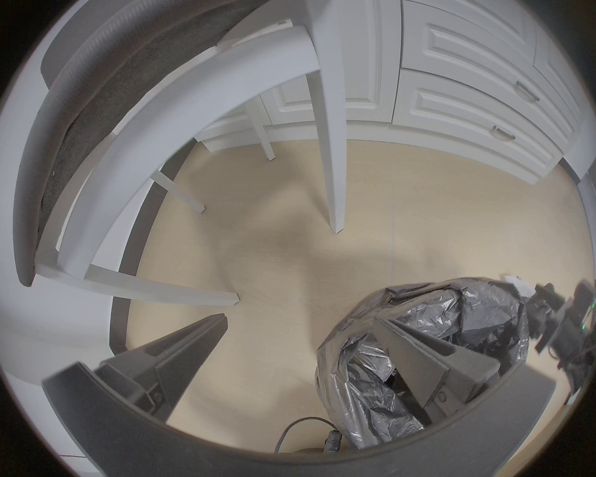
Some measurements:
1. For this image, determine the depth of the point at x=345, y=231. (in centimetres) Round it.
40
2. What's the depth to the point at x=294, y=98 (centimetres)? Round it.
39
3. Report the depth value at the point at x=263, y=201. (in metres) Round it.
0.50
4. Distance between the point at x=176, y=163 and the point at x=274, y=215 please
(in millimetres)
726
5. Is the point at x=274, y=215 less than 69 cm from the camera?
yes
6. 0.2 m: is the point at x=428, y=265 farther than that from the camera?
yes
